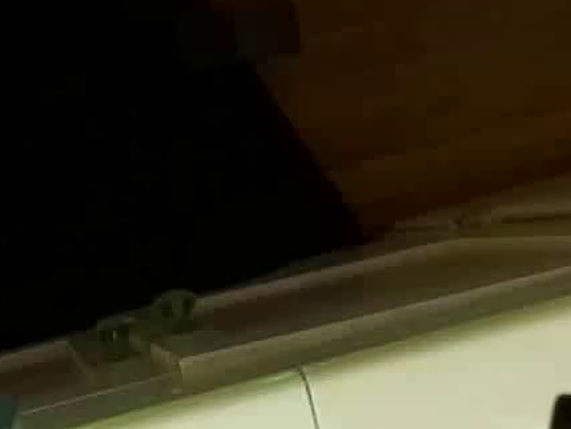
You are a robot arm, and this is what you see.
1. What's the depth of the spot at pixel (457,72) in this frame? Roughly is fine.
4 feet.
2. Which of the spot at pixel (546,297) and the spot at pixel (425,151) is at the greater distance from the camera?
The spot at pixel (425,151).
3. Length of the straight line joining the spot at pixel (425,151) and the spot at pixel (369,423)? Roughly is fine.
3 feet.
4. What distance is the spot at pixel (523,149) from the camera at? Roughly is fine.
4 feet.
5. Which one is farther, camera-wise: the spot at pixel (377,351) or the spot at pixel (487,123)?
The spot at pixel (487,123).
